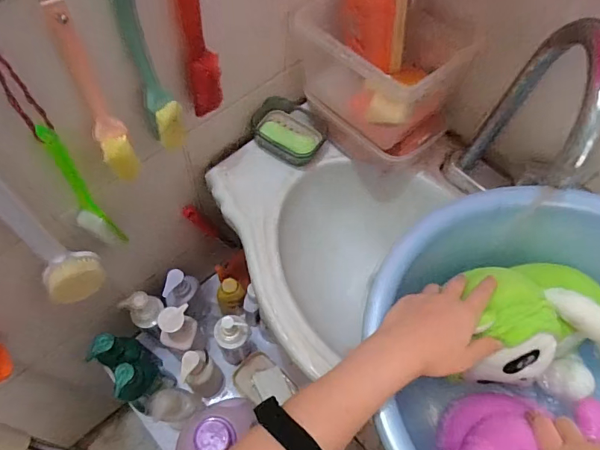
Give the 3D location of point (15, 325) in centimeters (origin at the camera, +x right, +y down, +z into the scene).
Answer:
(-42.7, 15.0, 60.5)

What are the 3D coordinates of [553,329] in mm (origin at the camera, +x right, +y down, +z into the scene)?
(253, 107, 466)

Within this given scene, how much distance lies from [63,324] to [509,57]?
736 mm

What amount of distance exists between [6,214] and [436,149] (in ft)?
1.963

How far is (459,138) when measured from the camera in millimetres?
693

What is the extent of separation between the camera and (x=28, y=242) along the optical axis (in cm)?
48.7

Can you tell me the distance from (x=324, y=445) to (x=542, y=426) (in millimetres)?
233

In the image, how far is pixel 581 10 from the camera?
1.643 feet

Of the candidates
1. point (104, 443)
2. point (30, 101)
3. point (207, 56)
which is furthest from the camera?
point (104, 443)

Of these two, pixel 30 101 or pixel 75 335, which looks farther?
pixel 75 335

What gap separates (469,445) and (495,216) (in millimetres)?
247

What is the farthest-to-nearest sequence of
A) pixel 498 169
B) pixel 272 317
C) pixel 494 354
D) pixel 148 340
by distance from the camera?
pixel 148 340 > pixel 498 169 > pixel 272 317 > pixel 494 354

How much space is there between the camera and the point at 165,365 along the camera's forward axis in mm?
895

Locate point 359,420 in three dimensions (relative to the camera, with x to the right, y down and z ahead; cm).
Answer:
(4.4, 14.8, 32.8)

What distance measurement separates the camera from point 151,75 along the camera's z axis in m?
0.459

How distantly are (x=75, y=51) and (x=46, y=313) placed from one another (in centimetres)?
42.0

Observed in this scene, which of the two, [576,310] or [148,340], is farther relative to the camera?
[148,340]

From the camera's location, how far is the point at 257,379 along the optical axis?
0.900m

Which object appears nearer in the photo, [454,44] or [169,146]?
[169,146]

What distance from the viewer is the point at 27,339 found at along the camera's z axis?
2.099 feet

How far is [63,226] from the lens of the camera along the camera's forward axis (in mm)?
552

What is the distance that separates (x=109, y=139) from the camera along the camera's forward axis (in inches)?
17.68

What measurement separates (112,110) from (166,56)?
94mm
